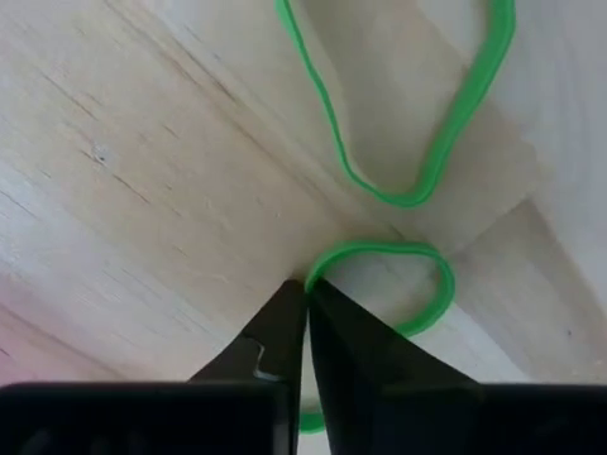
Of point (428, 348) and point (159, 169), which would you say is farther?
point (428, 348)

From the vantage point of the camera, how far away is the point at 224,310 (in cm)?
9.0

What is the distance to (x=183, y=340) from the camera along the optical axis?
92mm

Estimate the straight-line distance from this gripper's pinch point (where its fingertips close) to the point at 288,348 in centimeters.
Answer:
4.2

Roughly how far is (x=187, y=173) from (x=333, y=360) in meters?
0.046

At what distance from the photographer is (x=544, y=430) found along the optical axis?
0.037 metres

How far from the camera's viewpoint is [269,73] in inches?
2.83

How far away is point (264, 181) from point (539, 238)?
5.8cm

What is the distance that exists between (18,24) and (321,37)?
51 millimetres

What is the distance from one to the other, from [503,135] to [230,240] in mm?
56

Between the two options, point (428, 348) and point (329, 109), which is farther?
point (428, 348)

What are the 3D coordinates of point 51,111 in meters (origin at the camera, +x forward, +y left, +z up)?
(0.071, 0.046, 0.021)

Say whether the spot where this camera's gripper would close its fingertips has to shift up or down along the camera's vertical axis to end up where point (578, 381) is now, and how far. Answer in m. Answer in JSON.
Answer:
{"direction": "down", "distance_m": 0.018}

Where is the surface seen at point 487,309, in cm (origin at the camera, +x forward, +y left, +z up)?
(9.5, -4.1, -1.8)

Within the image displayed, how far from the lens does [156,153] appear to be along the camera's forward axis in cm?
7.6

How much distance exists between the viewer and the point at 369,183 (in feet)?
0.266

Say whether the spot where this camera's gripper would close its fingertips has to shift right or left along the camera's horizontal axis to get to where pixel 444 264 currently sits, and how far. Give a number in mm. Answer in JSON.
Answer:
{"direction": "right", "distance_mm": 27}

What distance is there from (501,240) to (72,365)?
10.1 centimetres

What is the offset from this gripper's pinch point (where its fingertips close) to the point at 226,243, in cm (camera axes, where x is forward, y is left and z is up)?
(-2.6, 1.9, 1.7)

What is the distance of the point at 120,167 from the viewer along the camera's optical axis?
76 millimetres

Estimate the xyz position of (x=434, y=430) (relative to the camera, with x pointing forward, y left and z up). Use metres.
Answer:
(0.044, -0.014, -0.021)

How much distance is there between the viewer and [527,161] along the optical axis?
82 millimetres

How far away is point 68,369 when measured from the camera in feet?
0.308

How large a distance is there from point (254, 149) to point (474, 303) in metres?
0.059
